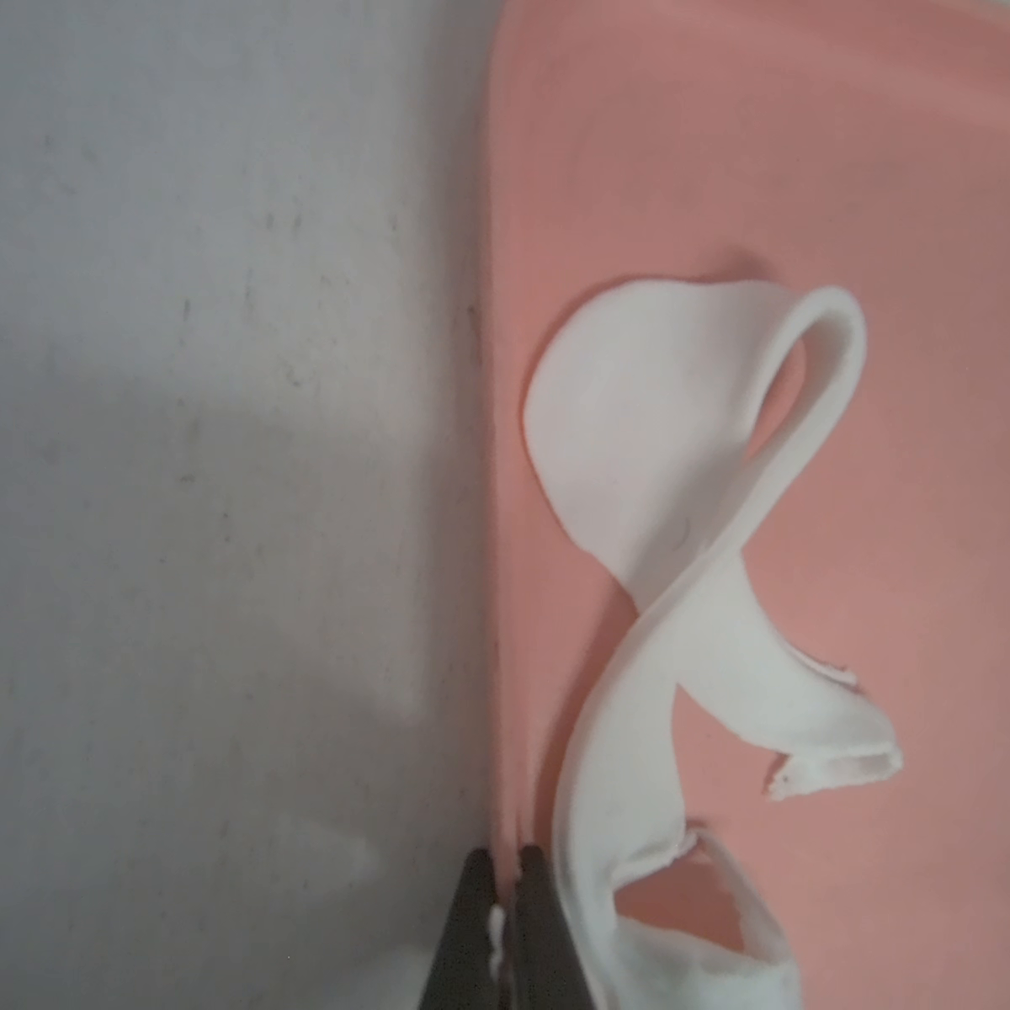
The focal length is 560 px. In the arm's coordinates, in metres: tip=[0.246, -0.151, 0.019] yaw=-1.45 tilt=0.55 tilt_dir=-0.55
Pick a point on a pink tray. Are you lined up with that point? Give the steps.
Pink tray: at (761, 174)
Going straight down, the gripper lands at: (461, 841)
Offset right in the picture ~ 0.057 m
Offset up in the picture ~ 0.111 m
Picture right, in the arm's axes = (cos(yaw), sin(yaw)) = (cos(-1.45), sin(-1.45)) = (0.121, -0.993)
Picture up, in the arm's axes = (-sin(yaw), cos(yaw)) = (0.993, 0.121)
Move = offset right * picture right + offset up * picture up = 0.057 * (0.121, -0.993) + 0.111 * (0.993, 0.121) = (0.117, -0.043) m
Goal = tip + move = (0.246, -0.151) + (0.117, -0.043) = (0.363, -0.194) m
Length of the move = sqrt(0.117**2 + (-0.043)**2) = 0.125 m
Lined up (within 0.02 m)? 0.125 >= 0.02, so no
